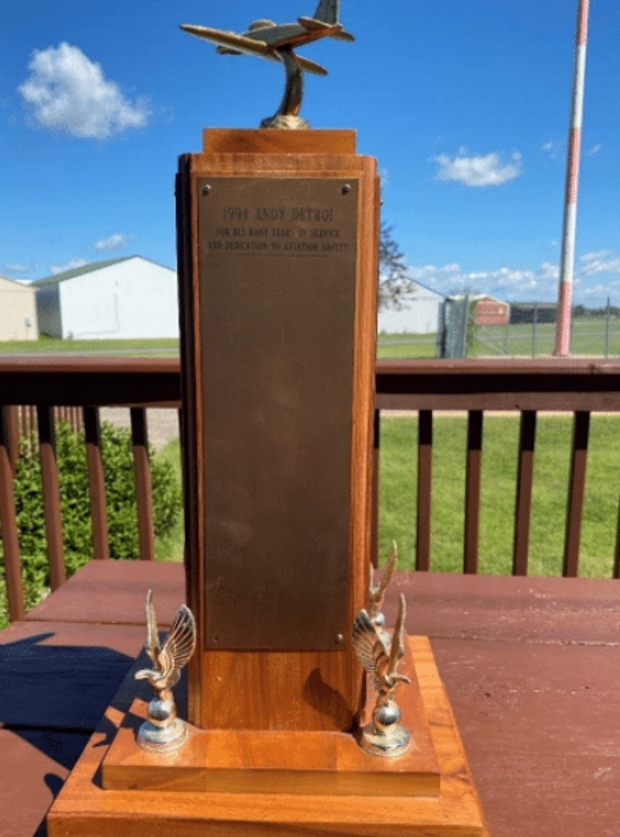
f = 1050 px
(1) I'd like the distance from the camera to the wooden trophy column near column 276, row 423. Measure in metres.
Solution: 0.739 metres.
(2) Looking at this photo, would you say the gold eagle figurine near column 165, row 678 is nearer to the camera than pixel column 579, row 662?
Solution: Yes.
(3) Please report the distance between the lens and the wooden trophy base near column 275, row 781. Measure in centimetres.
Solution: 73.5 centimetres.
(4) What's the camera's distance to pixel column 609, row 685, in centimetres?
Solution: 91.0 centimetres.
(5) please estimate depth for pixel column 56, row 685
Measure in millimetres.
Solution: 911 millimetres.
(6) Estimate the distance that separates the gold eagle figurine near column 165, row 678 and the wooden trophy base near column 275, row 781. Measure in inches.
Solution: 4.2 inches.
